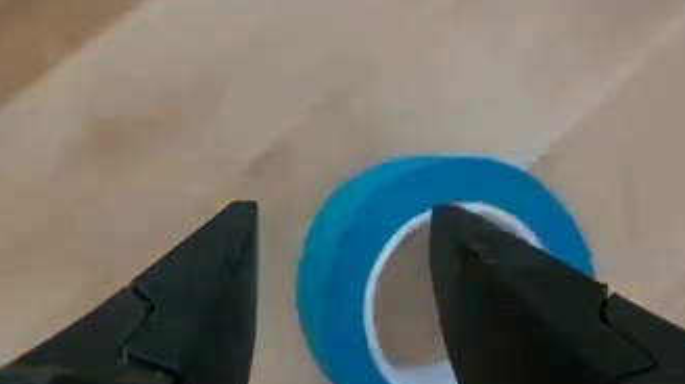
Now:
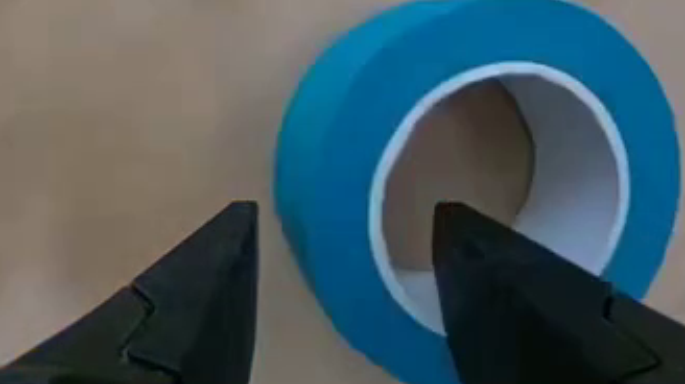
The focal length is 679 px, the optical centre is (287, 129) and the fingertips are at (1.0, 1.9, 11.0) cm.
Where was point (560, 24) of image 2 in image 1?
[505, 179]
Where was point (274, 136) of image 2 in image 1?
[296, 266]
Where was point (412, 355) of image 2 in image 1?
out of view
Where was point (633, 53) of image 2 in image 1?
[561, 208]
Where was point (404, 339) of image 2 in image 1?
out of view
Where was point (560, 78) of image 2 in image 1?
[505, 216]
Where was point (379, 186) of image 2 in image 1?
[371, 290]
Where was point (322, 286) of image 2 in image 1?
[332, 371]
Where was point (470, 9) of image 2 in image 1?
[443, 164]
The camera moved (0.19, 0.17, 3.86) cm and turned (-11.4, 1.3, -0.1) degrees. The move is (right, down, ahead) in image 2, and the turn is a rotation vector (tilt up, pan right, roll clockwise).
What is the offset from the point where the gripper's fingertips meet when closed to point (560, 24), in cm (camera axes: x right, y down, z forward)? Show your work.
In image 1: (505, 179)
Lens distortion: small
With the camera's turn undone = (505, 179) rotated by (11.4, -1.3, 0.1) degrees = (489, 44)
Disparity in x = 489 - 560 = -71 px
Pixels from centre = 489 - 287 = 202 px
Depth = (focal length * move right - pixels from centre * move ahead) / disparity = (679 * 0.19 - 202 * 3.86) / (-71) = (129.01 - 779.72) / (-71) = -650.71 / (-71) = 9.2 cm
Right of the camera = (x - centre x) * depth / focal length = (560 - 287) * 9.2 / 679 = 3.7 cm
Down from the camera = (y - centre y) * depth / focal length = (24 - 129) * 9.2 / 679 = -1.4 cm
From the fingertips = (right, down, depth) - fingertips = (3.7, -1.4, 9.2) - (1.0, 1.9, 11.0) = (2.7, -3.3, -1.8) cm
Between the fingers? no
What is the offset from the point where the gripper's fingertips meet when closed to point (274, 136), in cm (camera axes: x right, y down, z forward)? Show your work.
In image 1: (296, 266)
Lens distortion: small
With the camera's turn undone = (296, 266) rotated by (11.4, -1.3, 0.1) degrees = (280, 129)
Disparity in y = 129 - 136 = -7 px, too small to triangulate
Estimated depth ≈ 10.9 cm
Right of the camera = (x - centre x) * depth / focal length = (274 - 287) * 10.9 / 679 = -0.2 cm
Down from the camera = (y - centre y) * depth / focal length = (136 - 129) * 10.9 / 679 = 0.1 cm
From the fingertips = (right, down, depth) - fingertips = (-0.2, 0.1, 10.9) - (1.0, 1.9, 11.0) = (-1.2, -1.8, -0.1) cm
Between the fingers? maybe
